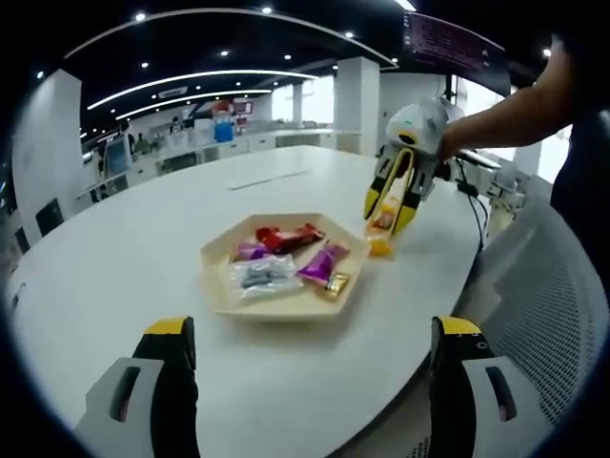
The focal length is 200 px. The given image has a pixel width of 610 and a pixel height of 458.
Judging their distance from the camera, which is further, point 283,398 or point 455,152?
point 455,152

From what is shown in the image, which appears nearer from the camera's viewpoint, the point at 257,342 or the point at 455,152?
the point at 257,342

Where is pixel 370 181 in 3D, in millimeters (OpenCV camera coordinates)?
(186, -160, 604)

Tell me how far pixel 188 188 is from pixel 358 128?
4.042 m

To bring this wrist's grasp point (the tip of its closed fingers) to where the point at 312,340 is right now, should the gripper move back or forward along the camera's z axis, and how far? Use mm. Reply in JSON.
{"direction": "forward", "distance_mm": 49}

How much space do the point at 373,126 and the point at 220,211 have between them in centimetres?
440.0

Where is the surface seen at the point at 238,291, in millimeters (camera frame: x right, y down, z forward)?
(-80, 65, 206)

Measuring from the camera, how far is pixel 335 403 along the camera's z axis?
0.118 meters

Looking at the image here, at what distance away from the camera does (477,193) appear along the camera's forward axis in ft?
1.802

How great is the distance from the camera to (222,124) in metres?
2.099

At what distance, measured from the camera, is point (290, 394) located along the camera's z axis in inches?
4.92

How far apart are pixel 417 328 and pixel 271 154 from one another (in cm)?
106.7

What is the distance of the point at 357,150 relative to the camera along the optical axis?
12.847 ft

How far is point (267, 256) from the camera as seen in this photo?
248mm

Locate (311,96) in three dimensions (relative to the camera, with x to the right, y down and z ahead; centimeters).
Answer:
(-0.1, -389.8, 485.6)

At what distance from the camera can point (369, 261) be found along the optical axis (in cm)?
27.4

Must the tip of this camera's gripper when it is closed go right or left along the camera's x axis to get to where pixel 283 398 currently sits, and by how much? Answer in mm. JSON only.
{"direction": "left", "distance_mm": 20}

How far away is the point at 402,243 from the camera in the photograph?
311mm

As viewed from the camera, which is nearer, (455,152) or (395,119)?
(395,119)

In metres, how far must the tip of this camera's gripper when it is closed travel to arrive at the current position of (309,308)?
0.081

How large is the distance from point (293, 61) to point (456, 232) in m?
5.882

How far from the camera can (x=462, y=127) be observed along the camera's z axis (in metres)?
0.233

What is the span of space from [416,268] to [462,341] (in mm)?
211

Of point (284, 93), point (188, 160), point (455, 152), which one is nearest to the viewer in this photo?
point (455, 152)

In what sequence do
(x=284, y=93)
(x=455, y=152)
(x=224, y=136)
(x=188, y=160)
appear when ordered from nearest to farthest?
(x=455, y=152)
(x=224, y=136)
(x=188, y=160)
(x=284, y=93)

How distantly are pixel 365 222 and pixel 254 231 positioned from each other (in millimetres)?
203

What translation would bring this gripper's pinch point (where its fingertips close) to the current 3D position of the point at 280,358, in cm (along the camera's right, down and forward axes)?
(-2.5, 6.3, 3.1)
